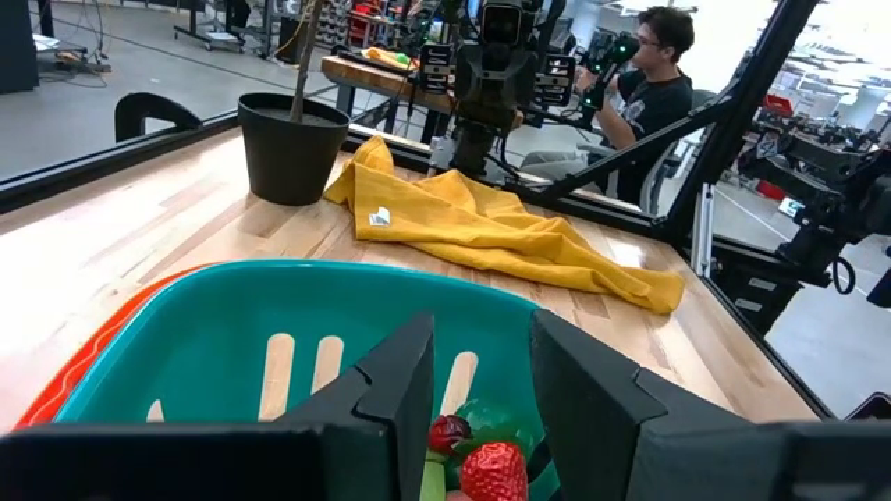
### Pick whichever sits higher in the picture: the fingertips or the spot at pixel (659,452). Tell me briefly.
The fingertips are higher in the picture.

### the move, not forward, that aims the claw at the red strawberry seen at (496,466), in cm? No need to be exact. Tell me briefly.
It needs 1 centimeter right and 10 centimeters down.

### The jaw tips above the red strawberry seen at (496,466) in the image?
Yes.

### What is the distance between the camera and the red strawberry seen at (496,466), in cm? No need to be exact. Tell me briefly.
Roughly 20 centimeters from the viewpoint.

